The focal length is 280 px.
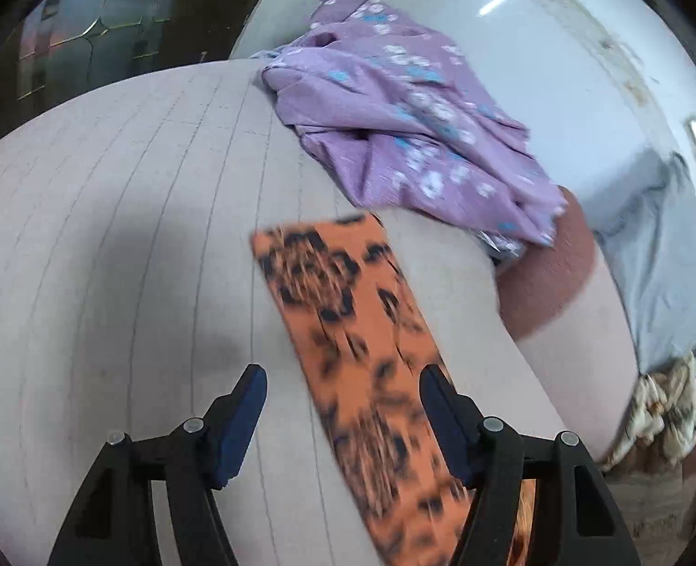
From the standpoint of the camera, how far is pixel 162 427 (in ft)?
0.357

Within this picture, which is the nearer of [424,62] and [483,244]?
[424,62]

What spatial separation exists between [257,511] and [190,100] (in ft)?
1.206

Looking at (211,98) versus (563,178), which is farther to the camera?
(563,178)

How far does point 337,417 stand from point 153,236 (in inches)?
6.68

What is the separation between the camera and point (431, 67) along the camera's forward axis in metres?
0.317

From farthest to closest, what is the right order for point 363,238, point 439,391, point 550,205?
1. point 550,205
2. point 363,238
3. point 439,391

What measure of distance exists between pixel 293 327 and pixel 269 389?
4.5cm

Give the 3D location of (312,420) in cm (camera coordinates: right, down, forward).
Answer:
(-2.2, 8.5, 16.0)

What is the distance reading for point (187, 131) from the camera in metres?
0.207

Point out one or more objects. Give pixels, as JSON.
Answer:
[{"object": "grey cloth", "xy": [655, 255]}]

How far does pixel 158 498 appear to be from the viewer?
0.087 meters

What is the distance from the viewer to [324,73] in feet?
0.856

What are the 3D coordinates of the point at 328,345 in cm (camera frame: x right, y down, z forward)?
(-1.3, 4.3, 19.1)

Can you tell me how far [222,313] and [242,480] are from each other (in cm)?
9.9

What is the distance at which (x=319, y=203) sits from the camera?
0.255 meters

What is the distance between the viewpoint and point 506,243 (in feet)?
1.370

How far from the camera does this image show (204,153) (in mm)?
206
